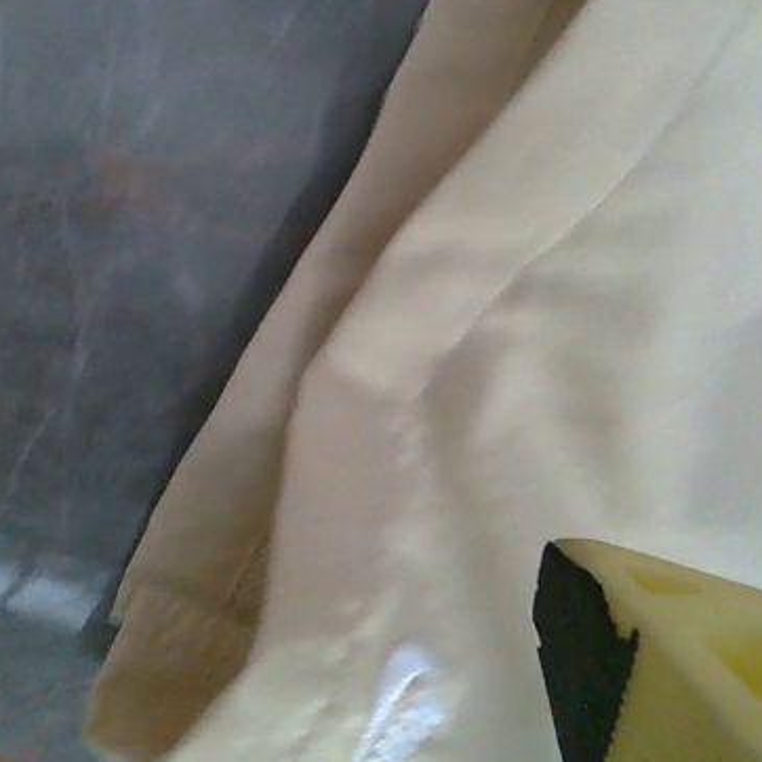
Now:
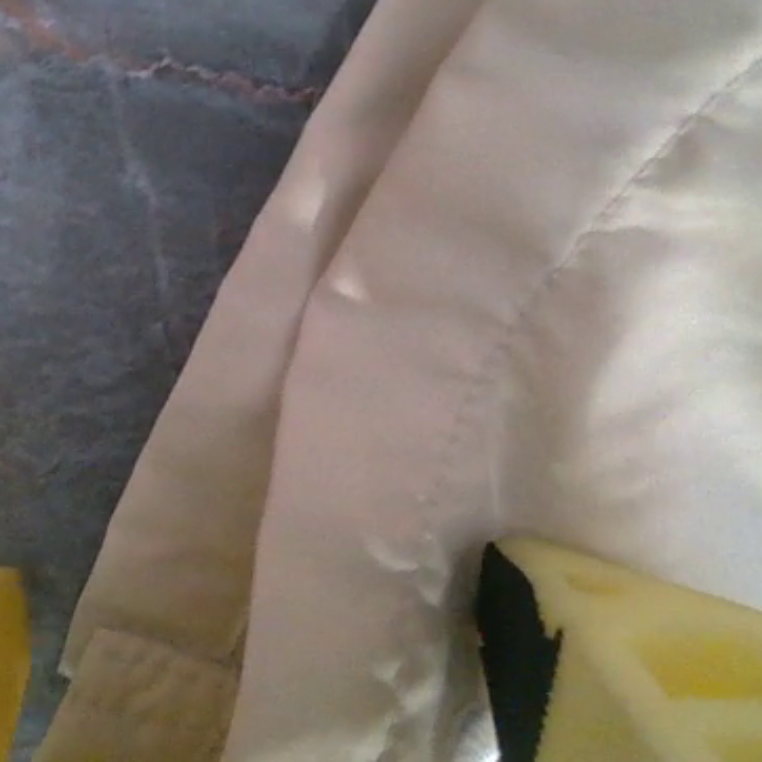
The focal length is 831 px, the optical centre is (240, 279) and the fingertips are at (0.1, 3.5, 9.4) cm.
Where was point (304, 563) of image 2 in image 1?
[305, 539]
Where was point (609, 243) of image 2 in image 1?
[479, 338]
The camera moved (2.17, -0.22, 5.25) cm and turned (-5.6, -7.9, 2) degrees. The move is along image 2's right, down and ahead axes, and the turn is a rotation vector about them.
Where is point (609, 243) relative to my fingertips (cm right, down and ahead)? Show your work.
In image 1: (479, 338)
Lens distortion: too large to triangulate
Estimated depth: about 9.1 cm
Right of the camera = (x - centre x) * depth / focal length = (609 - 240) * 9.1 / 831 = 4.0 cm
Down from the camera = (y - centre y) * depth / focal length = (243 - 279) * 9.1 / 831 = -0.4 cm
Offset = (right, down, depth) - fingertips = (4.0, -0.4, 9.1) - (0.1, 3.5, 9.4) = (3.9, -3.9, -0.3) cm
Would the fingertips close on that exact spot? no
